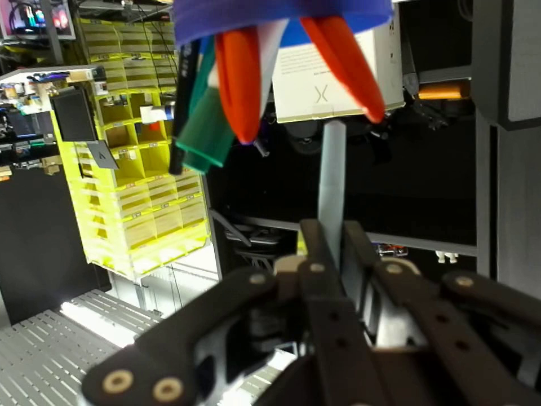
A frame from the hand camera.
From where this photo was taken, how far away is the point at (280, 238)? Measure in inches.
53.2 in from the camera.

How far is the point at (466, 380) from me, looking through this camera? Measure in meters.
Looks like 0.076 m.

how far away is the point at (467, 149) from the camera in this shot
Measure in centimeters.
109.6 cm from the camera.

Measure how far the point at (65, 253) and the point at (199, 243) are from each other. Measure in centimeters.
I get 280.3 cm.

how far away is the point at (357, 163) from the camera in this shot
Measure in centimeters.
Close to 133.7 cm.

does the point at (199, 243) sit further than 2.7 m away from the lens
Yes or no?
Yes.

